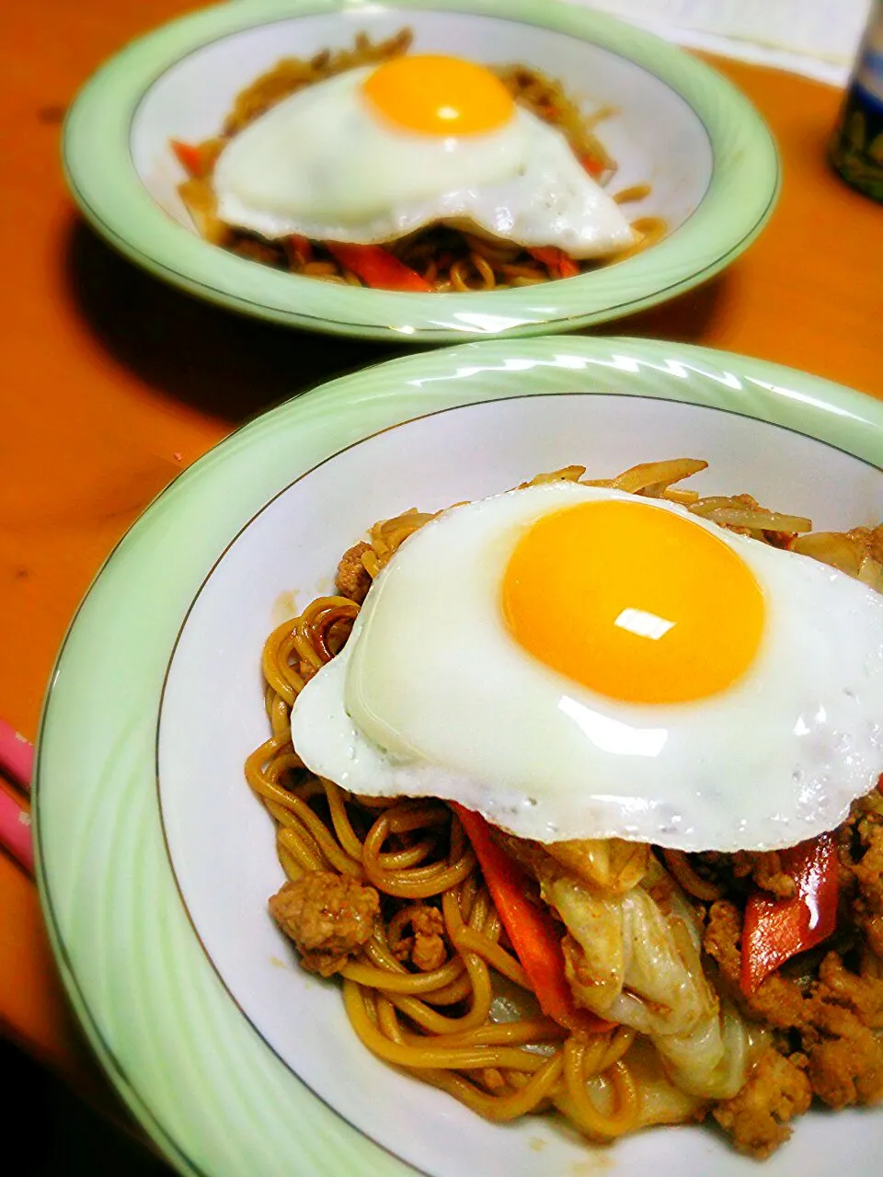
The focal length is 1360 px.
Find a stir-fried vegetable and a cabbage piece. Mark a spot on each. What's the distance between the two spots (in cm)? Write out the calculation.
Stir-fried vegetable: pixel (526, 927), depth ≈ 22.8 cm
Cabbage piece: pixel (652, 976), depth ≈ 21.5 cm
Offset in the image plane ≈ 2.0 cm
Depth offset = 22.8 − 21.5 = 1.3 cm
Straight-line distance = √(offset in the image plane² + depth offset²) = √(2.0² + 1.3²) = 2.4 cm
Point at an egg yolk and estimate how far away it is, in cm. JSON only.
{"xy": [633, 603], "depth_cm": 22.5}
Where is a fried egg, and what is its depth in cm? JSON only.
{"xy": [415, 164], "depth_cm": 36.1}
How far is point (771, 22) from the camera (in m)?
0.532
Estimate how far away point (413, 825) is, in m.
0.241
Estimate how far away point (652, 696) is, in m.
0.221
